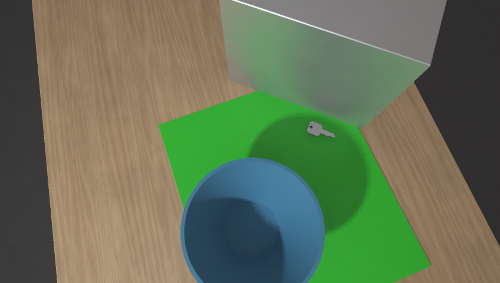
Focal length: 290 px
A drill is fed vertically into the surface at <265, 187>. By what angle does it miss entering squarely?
62°
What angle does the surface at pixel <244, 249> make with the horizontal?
0°
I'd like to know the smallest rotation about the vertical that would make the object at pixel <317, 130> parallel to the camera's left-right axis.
24°
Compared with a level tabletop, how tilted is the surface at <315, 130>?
1°
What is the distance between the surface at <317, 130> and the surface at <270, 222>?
14.1 centimetres
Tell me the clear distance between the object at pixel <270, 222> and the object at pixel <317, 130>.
10.0 centimetres
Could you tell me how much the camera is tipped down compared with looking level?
72°
